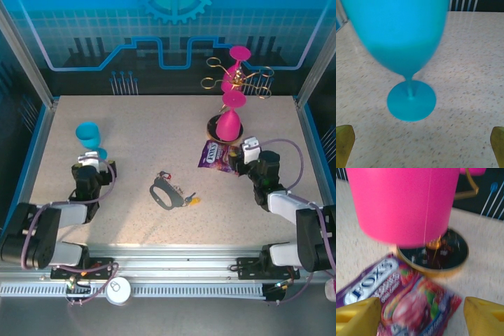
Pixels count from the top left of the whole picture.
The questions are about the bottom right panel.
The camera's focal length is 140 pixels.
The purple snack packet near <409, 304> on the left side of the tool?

Yes

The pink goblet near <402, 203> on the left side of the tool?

Yes

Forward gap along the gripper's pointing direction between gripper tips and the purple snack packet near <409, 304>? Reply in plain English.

Looking down the gripper's axis, the fingertips are behind the purple snack packet near <409, 304> by 6.5 cm.

